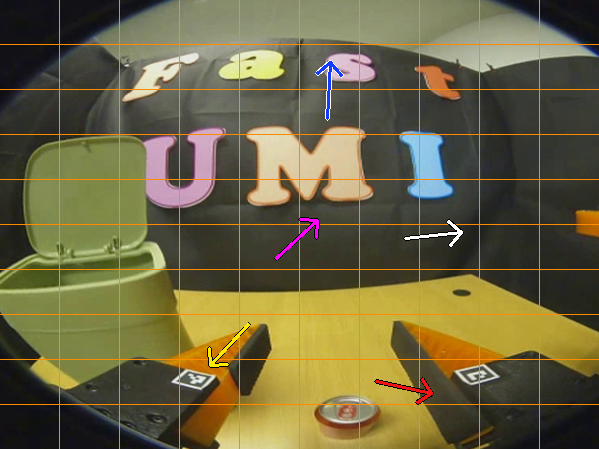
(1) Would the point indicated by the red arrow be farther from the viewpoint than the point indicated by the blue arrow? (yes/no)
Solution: No
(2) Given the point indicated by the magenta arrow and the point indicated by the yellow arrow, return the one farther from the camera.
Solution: The point indicated by the magenta arrow
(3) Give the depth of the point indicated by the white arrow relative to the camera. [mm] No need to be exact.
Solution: 714 millimeters
